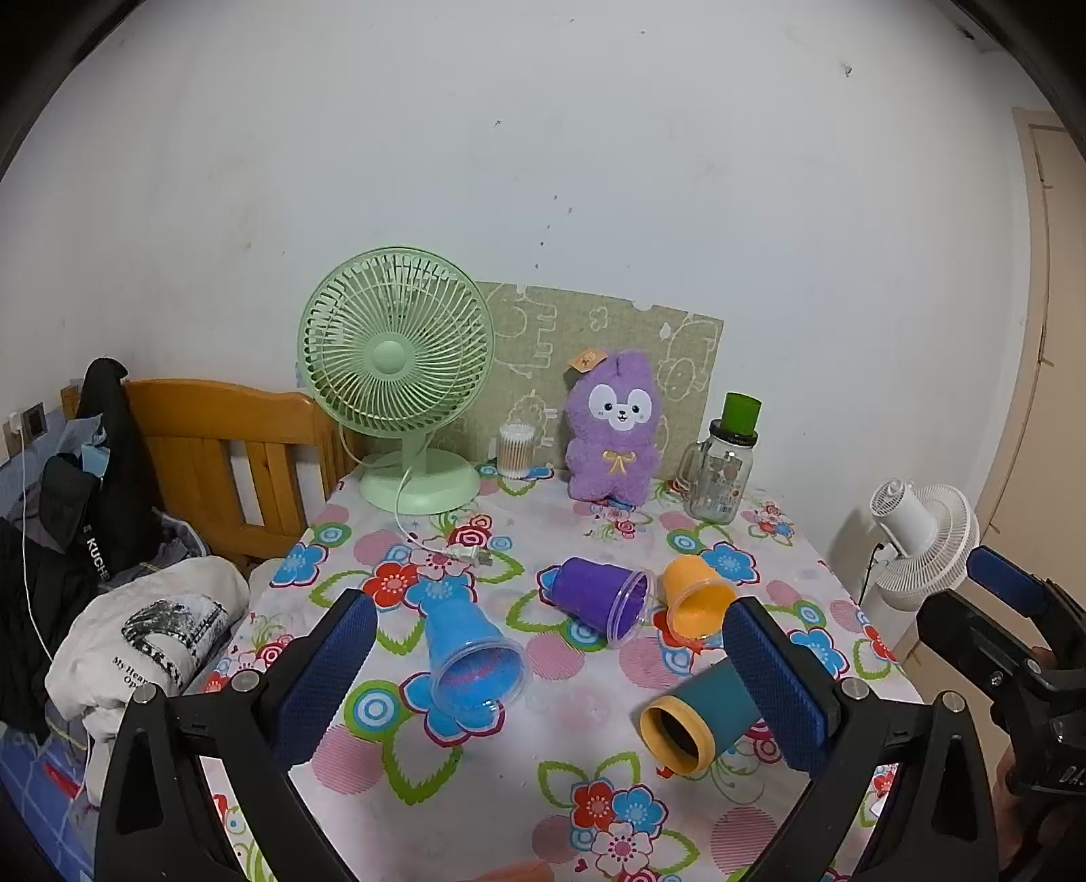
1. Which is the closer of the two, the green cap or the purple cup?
The purple cup.
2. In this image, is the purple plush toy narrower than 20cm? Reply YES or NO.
YES.
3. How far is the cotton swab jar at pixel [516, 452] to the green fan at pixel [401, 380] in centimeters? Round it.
Approx. 25cm.
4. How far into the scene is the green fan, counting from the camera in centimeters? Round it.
Approx. 40cm.
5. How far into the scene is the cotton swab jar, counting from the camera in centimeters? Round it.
Approx. 63cm.
